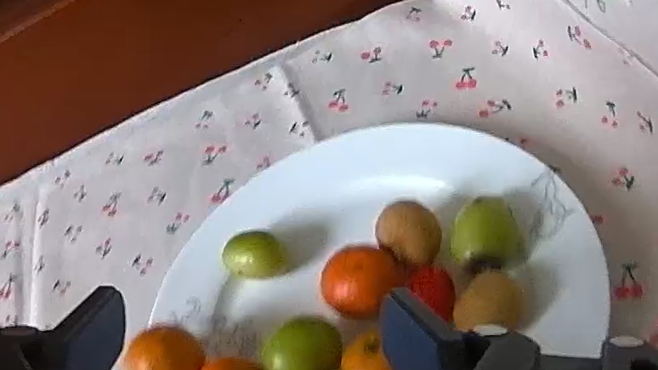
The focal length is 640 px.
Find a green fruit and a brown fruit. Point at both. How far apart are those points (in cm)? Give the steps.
Green fruit: at (303, 350), depth ≈ 23.7 cm
Brown fruit: at (407, 226), depth ≈ 25.8 cm
Difference in the image plane ≈ 6.4 cm
Depth difference = 25.8 - 23.7 = 2.1 cm
Total distance = sqrt(difference in the image plane^2 + depth difference^2) = sqrt(6.4^2 + 2.1^2) = 6.7 cm
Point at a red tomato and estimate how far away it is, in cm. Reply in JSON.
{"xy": [435, 280], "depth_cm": 24.4}
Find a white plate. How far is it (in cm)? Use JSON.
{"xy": [322, 199], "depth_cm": 31.9}
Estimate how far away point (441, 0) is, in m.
0.395
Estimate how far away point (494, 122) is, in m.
0.316
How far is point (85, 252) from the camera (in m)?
0.369
